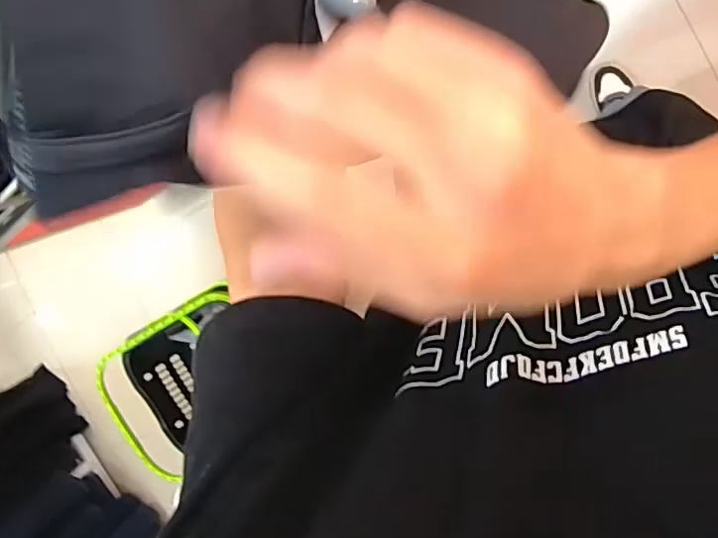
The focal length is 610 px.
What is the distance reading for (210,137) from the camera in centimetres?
16.5

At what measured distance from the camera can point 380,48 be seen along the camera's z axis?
156 mm

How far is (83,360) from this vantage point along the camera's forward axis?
7.156 feet

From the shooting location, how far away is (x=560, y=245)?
0.178 m

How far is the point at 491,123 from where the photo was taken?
0.152 meters

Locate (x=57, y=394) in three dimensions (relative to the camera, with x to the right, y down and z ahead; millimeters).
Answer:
(-1179, 535, 2157)

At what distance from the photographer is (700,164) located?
0.215 m

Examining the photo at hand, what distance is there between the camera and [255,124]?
0.515 feet

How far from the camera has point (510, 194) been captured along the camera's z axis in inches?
6.13

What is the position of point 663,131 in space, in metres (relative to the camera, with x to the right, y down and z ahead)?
(0.260, -0.111, 0.466)

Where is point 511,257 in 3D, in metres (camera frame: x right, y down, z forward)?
(0.042, -0.003, 0.165)

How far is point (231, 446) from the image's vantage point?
282 mm

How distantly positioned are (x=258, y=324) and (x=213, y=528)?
123 mm
